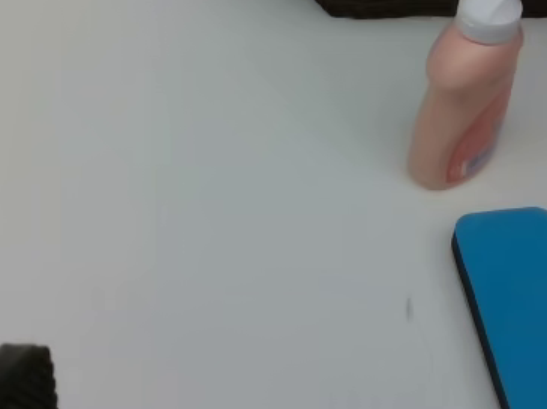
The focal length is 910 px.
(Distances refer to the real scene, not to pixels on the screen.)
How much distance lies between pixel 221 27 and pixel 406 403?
25.4 centimetres

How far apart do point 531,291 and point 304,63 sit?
19.2 centimetres

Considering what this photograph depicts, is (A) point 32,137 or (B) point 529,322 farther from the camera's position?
(A) point 32,137

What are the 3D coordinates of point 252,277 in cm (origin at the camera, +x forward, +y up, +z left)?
(44.0, -3.5, 1.0)

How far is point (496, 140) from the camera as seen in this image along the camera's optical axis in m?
0.49

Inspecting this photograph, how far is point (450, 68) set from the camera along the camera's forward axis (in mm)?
401

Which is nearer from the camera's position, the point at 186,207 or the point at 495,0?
the point at 495,0

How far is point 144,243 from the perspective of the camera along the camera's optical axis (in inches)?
17.69

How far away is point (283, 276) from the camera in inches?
17.35

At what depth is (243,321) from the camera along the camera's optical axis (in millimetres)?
425

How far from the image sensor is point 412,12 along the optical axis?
54.9 centimetres

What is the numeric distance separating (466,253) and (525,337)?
4.8cm

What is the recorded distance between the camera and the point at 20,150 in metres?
0.48

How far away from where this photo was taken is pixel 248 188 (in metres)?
0.47

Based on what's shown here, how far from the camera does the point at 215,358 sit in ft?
1.36

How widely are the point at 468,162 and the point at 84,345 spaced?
20.5 cm

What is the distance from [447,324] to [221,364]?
10.7 centimetres

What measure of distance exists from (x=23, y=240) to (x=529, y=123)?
0.28 metres

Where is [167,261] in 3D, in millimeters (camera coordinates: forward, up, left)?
(444, -27, 51)

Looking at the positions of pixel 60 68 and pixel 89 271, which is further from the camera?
pixel 60 68

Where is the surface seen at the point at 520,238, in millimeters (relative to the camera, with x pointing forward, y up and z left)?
(437, -17, -120)
